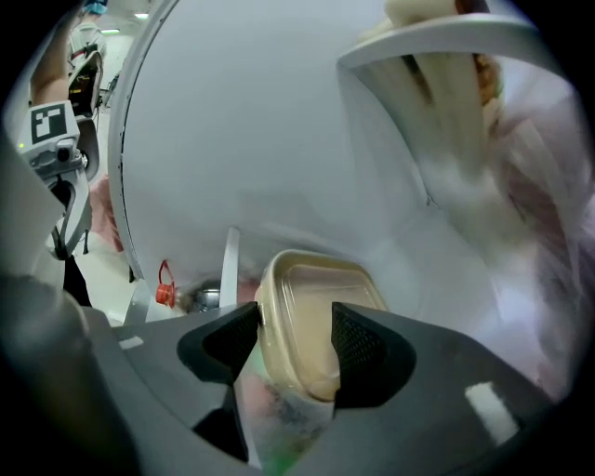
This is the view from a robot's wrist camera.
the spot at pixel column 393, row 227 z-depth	225 millimeters
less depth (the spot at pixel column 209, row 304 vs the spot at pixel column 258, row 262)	The spot at pixel column 209, row 304
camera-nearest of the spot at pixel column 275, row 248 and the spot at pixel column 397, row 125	The spot at pixel column 397, row 125
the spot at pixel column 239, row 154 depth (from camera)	108 millimeters
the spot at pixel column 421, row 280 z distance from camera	193 millimeters
